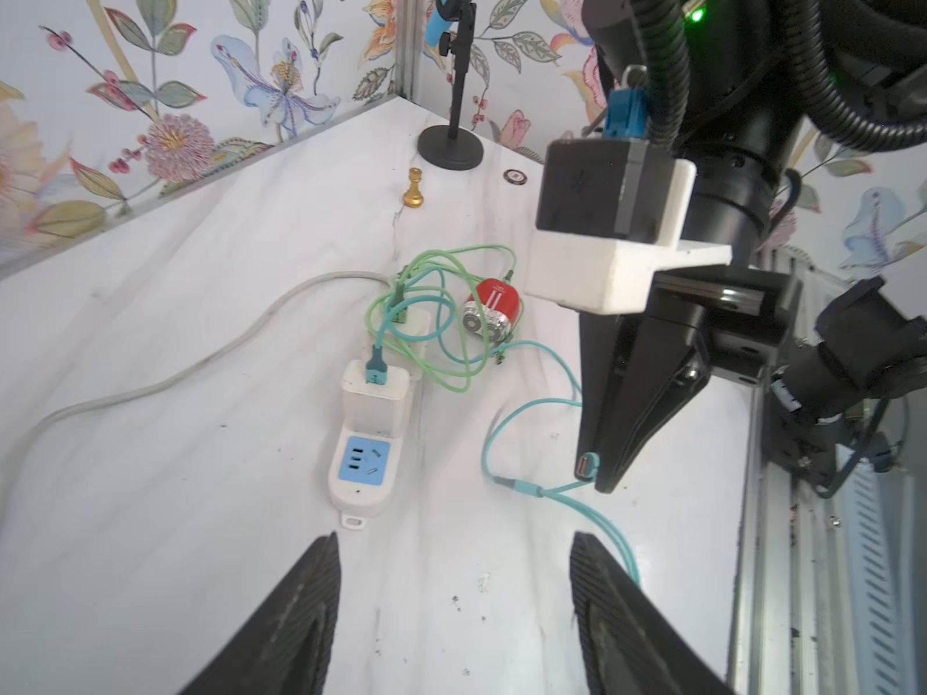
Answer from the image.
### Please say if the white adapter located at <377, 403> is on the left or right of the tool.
left

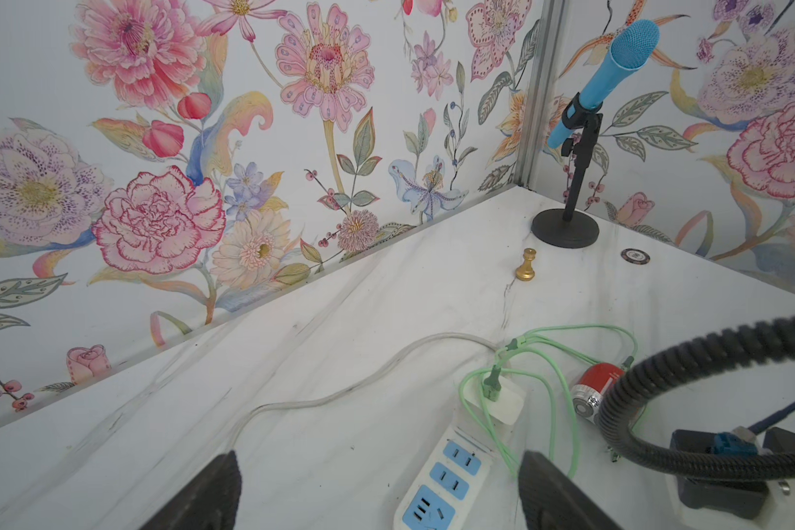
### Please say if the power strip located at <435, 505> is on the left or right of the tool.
right

